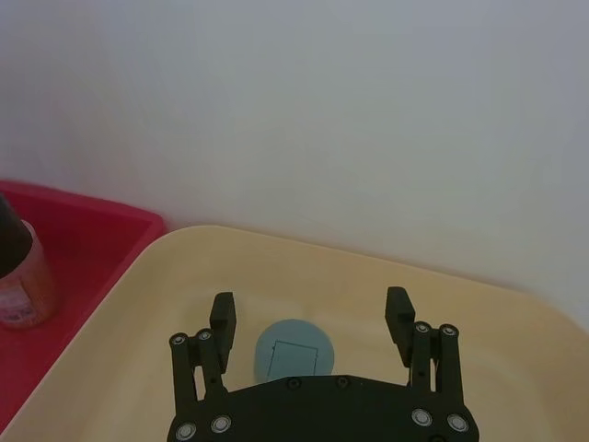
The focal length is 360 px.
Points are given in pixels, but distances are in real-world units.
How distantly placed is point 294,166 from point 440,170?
0.106 m

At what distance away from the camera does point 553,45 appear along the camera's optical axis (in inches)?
7.82

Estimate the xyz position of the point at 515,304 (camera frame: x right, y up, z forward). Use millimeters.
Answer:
(177, -67, 289)

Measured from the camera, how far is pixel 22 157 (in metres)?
0.322

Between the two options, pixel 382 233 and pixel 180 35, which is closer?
pixel 180 35

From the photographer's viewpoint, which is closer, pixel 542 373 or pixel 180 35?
pixel 180 35

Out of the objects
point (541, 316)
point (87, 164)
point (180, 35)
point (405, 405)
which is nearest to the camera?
point (405, 405)

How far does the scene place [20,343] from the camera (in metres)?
0.281

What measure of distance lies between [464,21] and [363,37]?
5.5cm

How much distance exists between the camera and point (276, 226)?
316 mm

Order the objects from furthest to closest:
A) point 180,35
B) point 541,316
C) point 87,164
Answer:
point 87,164 > point 541,316 > point 180,35

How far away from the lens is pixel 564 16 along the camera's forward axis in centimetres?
19.0

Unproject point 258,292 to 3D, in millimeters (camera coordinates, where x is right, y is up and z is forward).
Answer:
(-36, -67, 341)

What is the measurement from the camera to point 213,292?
344 mm

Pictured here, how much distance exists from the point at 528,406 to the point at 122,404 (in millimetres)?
312

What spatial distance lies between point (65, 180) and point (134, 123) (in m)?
0.106

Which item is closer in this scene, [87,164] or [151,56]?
[151,56]

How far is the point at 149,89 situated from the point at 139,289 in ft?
0.486

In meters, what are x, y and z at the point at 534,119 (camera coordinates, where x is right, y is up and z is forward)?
(0.149, 0.064, 0.224)

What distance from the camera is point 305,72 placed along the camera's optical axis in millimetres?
231

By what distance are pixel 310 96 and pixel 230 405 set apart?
19.4 centimetres

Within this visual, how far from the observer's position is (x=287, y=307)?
34.0cm

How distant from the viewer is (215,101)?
0.835 feet
